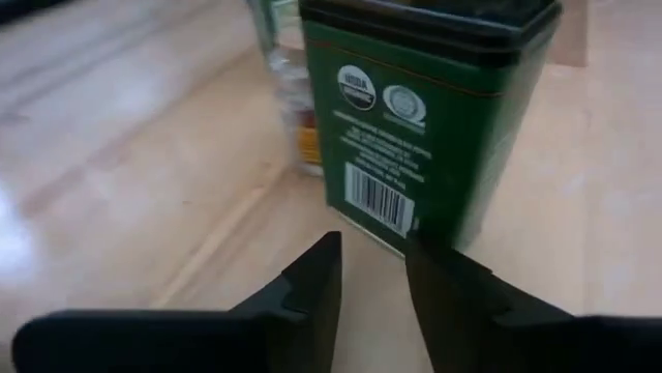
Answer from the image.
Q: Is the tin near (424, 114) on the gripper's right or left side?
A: Right
